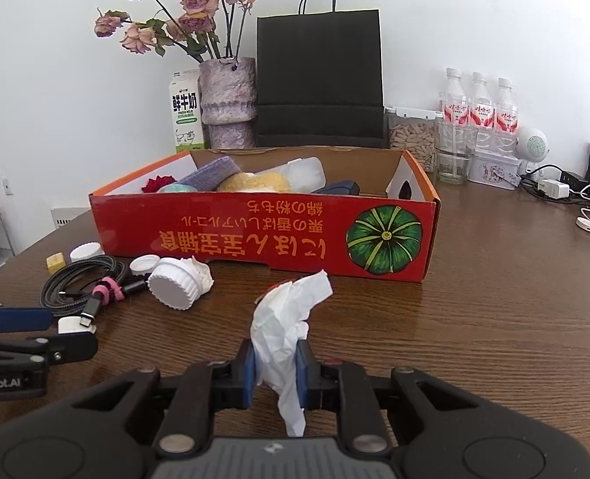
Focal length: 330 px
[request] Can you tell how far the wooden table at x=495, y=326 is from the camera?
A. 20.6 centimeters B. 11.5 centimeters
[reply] A
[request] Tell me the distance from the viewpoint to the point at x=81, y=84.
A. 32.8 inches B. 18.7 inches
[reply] A
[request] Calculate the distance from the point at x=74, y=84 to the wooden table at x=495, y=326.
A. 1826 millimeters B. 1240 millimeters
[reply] B
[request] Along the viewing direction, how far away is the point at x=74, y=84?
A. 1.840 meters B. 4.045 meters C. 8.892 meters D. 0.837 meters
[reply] D
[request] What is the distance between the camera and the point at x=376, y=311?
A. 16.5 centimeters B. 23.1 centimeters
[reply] B
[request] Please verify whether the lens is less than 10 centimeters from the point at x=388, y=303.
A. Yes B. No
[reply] B
